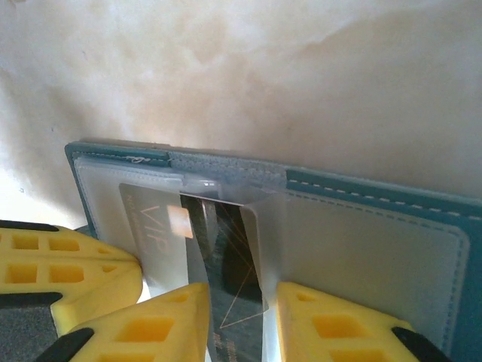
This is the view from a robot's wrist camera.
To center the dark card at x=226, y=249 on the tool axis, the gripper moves 5 mm left and 16 mm up.
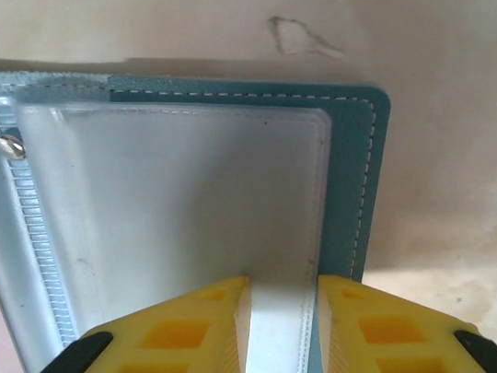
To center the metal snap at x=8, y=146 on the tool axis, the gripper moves 62 mm left and 39 mm up.
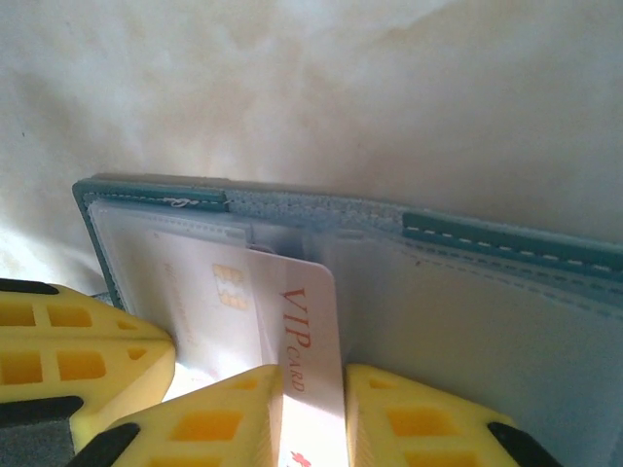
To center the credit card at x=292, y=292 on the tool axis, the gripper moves 5 mm left and 26 mm up.
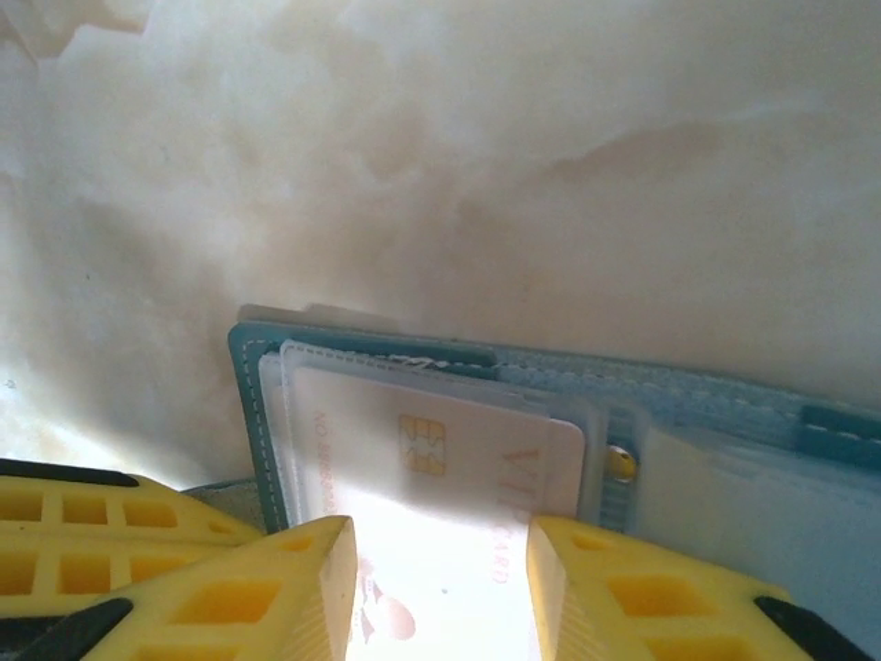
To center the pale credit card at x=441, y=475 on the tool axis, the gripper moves 1 mm left and 8 mm up.
